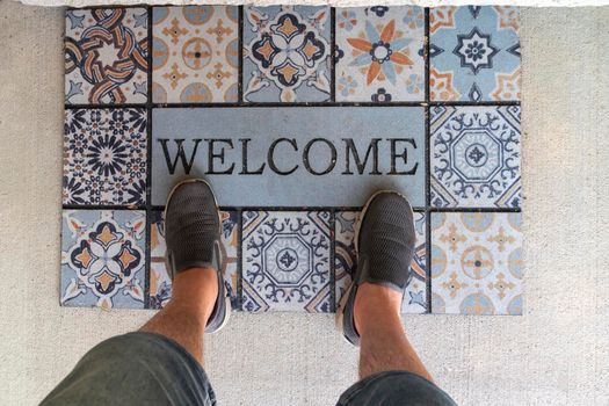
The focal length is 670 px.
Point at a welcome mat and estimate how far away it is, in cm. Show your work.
Pixel: (294, 149)
Edge pixels: (64, 145), (520, 156)
Span in the image = sqrt((520 - 64)^2 + (156 - 145)^2) = 456 px
Physical span ≈ 73.6 cm
Depth = focal length * physical span / span in the image = 670 * 73.6 / 456 = 108.1 cm
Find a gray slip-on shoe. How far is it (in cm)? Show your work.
Pixel: (379, 252)
Edge pixels: (348, 340), (399, 194)
Span in the image = sqrt((399 - 348)^2 + (340 - 194)^2) = 155 px
Physical span ≈ 24.1 cm
Depth = focal length * physical span / span in the image = 670 * 24.1 / 155 = 104.2 cm
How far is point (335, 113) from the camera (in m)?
1.075
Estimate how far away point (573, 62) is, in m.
1.066
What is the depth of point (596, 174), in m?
1.064
